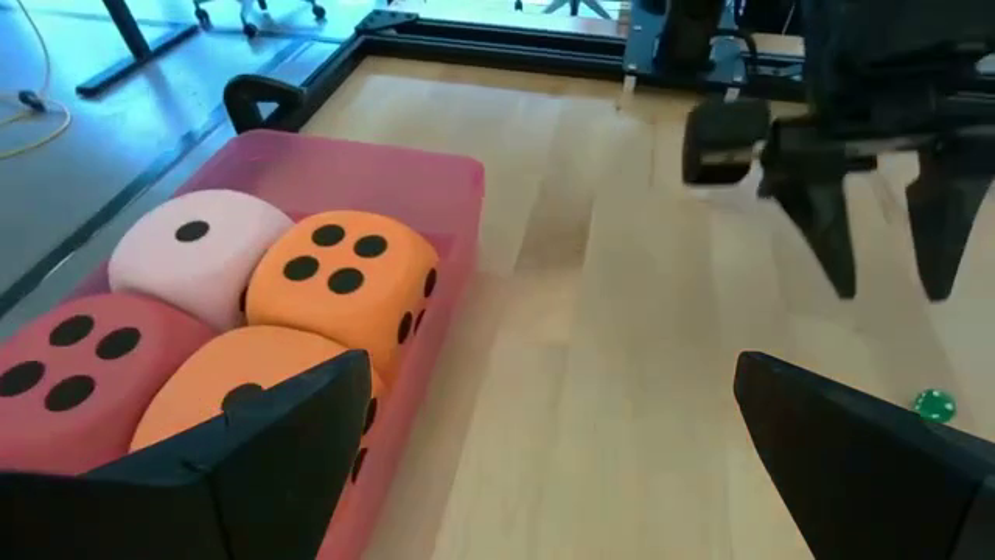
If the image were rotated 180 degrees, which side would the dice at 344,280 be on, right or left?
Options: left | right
right
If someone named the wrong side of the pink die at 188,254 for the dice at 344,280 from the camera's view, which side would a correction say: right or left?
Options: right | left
right
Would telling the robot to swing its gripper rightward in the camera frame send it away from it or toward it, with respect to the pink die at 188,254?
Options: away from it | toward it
away from it
